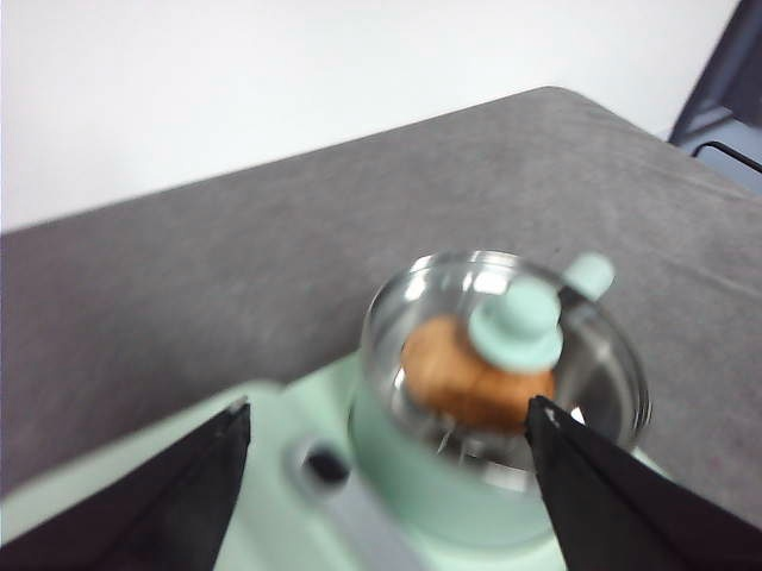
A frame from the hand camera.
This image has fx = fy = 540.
I need the approach-axis distance from the fingertips to the potatoes near [458, 375]. A rough figure will do. Spell it out. six inches
How much space is there between your fingertips and the lid near [512, 322]? A rough figure will do. Spell it out. six inches
hmm, the potatoes near [458, 375]... left of my hand or right? right
